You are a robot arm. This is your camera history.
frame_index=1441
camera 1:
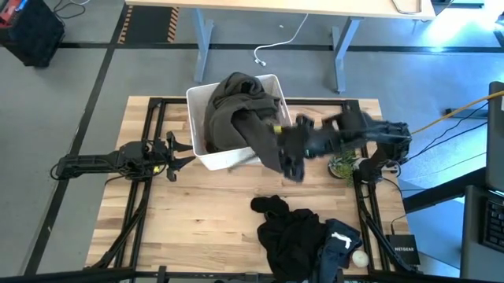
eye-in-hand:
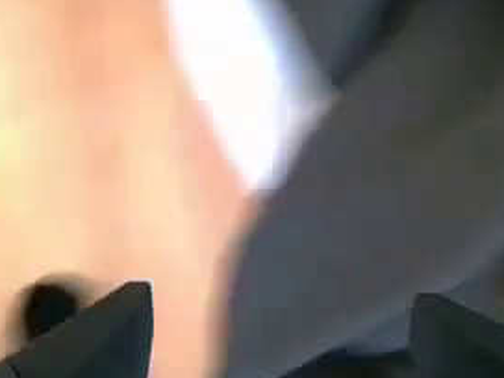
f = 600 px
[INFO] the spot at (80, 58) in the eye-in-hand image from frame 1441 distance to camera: 51 cm
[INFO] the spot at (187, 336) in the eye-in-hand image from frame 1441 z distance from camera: 45 cm
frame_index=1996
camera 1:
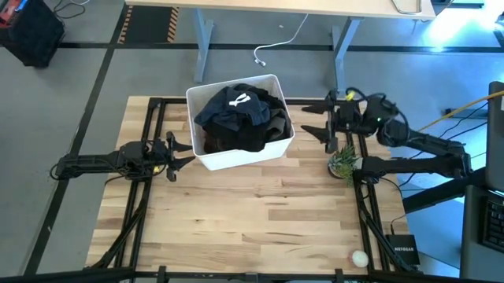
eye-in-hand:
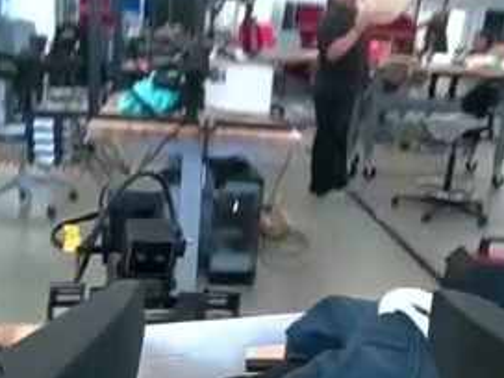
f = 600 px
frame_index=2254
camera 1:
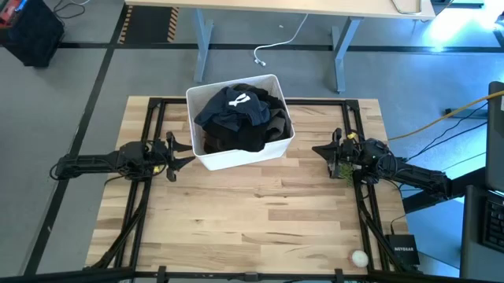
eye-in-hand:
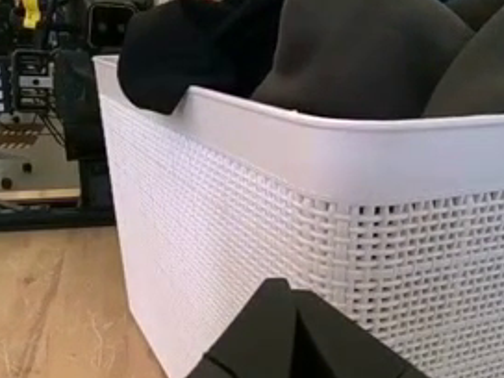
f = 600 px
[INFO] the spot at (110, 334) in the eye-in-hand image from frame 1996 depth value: 9 cm
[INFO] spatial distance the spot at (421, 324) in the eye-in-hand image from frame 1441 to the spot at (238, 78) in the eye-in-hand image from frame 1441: 29 cm
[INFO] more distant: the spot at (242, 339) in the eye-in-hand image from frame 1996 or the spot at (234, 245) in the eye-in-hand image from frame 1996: The spot at (234, 245) in the eye-in-hand image from frame 1996
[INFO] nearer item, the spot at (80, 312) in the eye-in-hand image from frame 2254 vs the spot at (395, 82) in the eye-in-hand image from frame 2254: The spot at (395, 82) in the eye-in-hand image from frame 2254
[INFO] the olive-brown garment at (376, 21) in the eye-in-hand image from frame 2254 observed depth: 21 cm
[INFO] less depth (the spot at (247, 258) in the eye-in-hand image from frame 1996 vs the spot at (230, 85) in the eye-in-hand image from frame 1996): The spot at (230, 85) in the eye-in-hand image from frame 1996
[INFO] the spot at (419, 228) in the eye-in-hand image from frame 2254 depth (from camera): 19 cm
